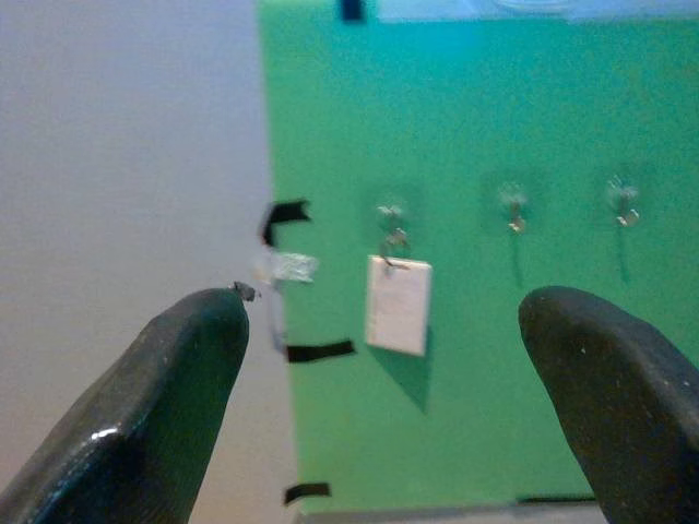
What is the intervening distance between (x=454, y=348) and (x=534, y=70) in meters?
0.224

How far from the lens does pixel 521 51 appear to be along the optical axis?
0.315 metres

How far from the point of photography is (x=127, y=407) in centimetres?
6.0

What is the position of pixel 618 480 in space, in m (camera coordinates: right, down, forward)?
(0.042, 0.035, 0.070)

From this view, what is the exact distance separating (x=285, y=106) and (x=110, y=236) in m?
0.171

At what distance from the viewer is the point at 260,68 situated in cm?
31.2

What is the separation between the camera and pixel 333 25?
0.305 m

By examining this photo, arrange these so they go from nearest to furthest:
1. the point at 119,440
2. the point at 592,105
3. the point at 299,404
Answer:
the point at 119,440, the point at 592,105, the point at 299,404

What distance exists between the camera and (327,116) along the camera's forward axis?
321mm

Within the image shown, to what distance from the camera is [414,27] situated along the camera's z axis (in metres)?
0.307

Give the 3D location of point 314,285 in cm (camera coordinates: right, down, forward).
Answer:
(-3.0, 1.9, 35.7)

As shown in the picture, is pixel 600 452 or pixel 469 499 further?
pixel 469 499

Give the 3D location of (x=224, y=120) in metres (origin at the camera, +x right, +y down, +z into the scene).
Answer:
(-0.093, -0.102, 0.323)

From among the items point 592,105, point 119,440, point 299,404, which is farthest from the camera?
point 299,404

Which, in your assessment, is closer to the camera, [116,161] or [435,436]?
[116,161]

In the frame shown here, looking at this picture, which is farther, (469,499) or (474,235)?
(469,499)

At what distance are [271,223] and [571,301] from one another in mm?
283

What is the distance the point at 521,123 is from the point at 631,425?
0.990ft

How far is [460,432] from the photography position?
407 mm

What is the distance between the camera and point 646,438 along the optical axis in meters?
0.064

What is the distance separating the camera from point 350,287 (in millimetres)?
358

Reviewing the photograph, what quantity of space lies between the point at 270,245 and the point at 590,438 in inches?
11.55

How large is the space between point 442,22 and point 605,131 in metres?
0.146
